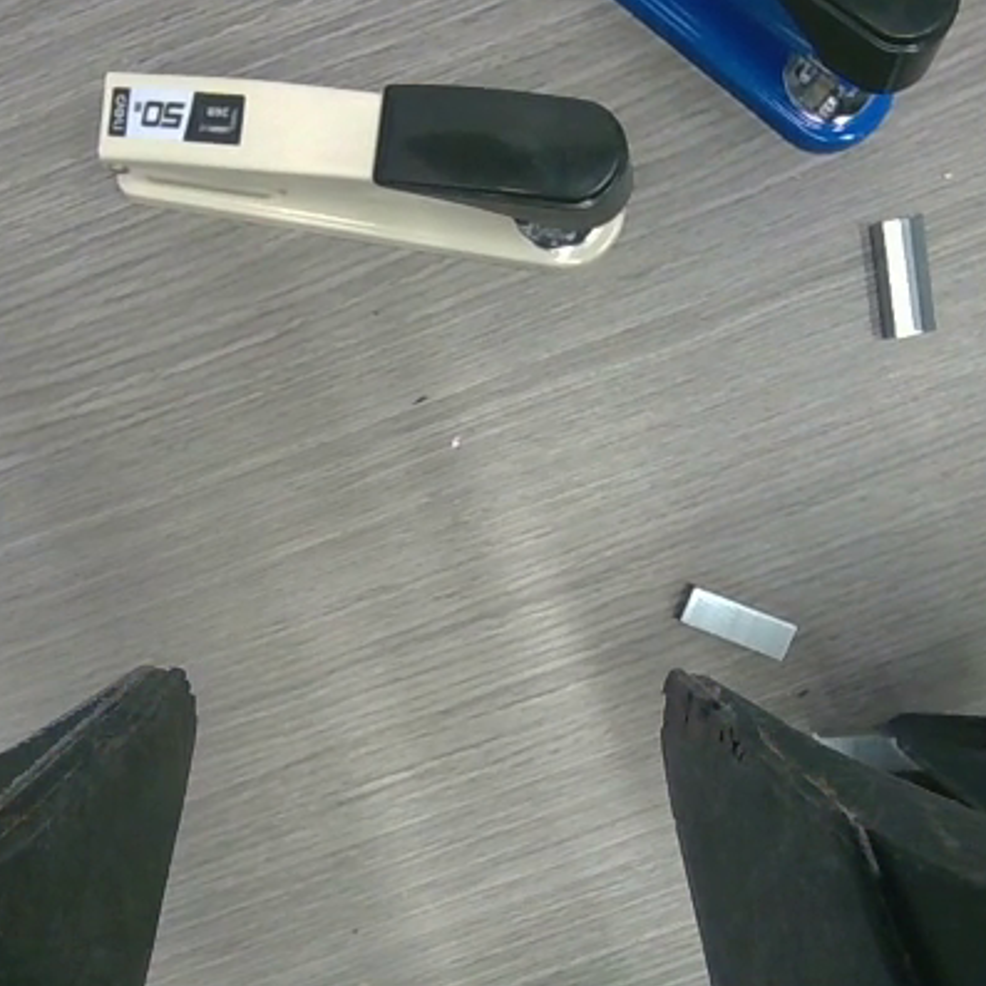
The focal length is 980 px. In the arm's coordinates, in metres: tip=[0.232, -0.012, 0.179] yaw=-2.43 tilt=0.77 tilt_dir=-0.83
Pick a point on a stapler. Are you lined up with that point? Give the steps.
Stapler: pixel (488, 175)
Spot straight below the gripper: (439, 570)
Error right in the image ~ 0.013 m
Error up in the image ~ 0.107 m
Image right, in the arm's axes = (cos(yaw), sin(yaw)) = (cos(-2.43), sin(-2.43)) = (-0.757, -0.653)
Image up, in the arm's axes = (-sin(yaw), cos(yaw)) = (0.653, -0.757)
Move = error right * image right + error up * image up = 0.013 * (-0.757, -0.653) + 0.107 * (0.653, -0.757) = (0.060, -0.089) m
Target = tip + move = (0.232, -0.012) + (0.060, -0.089) = (0.292, -0.101) m
Distance to move = sqrt(0.060**2 + (-0.089)**2) = 0.107 m
Lined up (within 0.02 m)? 0.107 >= 0.02, so no
